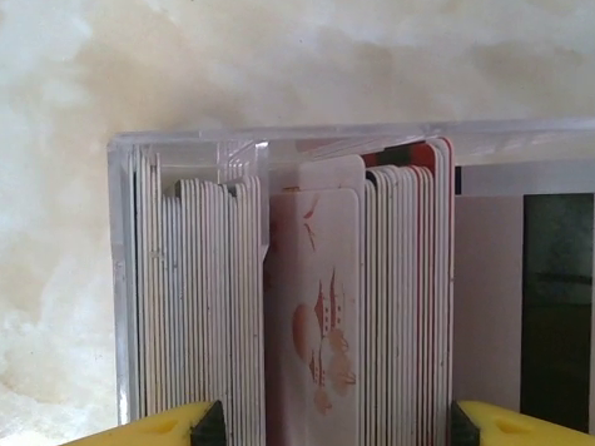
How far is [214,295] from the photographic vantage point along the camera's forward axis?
93 mm

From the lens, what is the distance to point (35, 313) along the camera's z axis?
15.6 cm

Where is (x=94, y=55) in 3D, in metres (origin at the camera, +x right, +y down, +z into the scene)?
(-0.061, -0.050, 0.154)

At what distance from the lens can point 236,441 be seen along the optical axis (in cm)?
9.4

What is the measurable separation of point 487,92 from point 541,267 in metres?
0.079

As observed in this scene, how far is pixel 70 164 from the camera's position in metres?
0.155

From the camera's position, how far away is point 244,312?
0.093 meters

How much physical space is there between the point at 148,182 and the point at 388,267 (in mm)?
47

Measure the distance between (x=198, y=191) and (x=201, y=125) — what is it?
64 mm

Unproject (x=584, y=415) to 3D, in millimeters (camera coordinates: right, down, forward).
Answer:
(50, 33, 81)

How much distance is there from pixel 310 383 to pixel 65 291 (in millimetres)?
98

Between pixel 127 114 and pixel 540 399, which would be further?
pixel 127 114

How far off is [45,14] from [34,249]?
0.071m

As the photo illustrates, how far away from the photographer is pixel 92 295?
155mm

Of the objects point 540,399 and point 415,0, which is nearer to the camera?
point 540,399

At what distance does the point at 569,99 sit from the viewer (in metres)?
0.146

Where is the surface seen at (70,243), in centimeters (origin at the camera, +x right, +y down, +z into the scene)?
(-6.9, 0.6, 15.5)

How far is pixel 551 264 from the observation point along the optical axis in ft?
0.280

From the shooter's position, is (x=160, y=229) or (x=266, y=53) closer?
(x=160, y=229)

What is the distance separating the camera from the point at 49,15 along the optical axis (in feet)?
0.506
